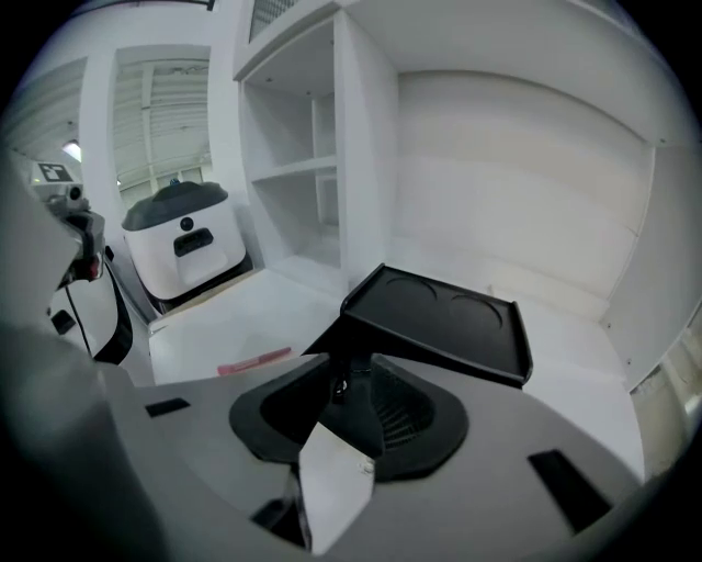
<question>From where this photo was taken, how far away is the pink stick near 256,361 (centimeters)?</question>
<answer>21.5</answer>
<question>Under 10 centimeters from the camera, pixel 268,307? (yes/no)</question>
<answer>no</answer>
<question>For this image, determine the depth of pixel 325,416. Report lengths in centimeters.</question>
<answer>15.9</answer>
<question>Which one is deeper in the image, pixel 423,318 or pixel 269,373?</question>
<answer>pixel 423,318</answer>
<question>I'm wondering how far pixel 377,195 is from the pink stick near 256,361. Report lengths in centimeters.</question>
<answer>36.2</answer>
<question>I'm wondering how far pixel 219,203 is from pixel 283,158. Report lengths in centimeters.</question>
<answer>44.8</answer>
